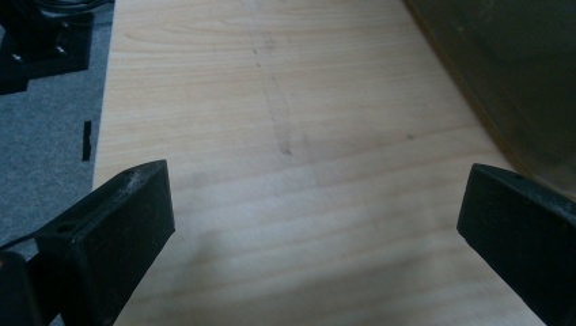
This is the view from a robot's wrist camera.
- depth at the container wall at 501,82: 144 millimetres
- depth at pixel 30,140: 876 millimetres
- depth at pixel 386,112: 137 millimetres
